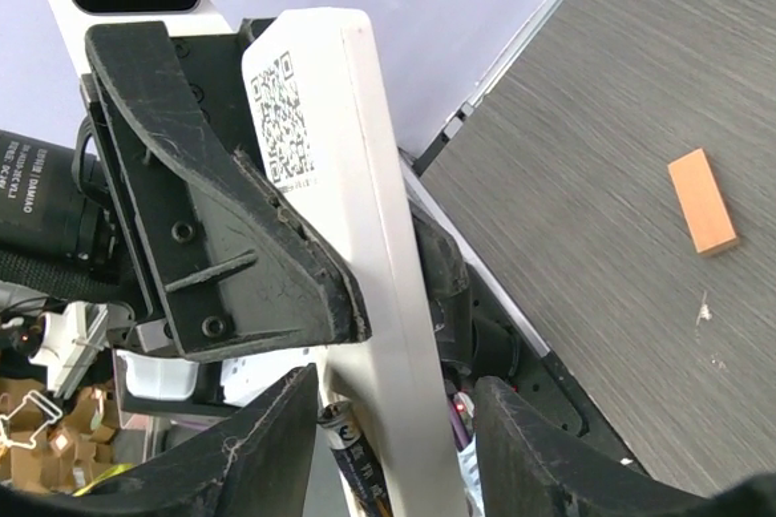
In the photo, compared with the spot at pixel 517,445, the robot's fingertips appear higher.
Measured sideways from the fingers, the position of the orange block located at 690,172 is 20.4 cm right.
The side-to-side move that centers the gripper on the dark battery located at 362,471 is 0.8 cm left.
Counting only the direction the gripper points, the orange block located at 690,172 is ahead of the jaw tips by 25.8 cm.
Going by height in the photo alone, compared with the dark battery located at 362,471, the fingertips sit higher.
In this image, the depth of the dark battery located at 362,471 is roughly 14.8 cm.
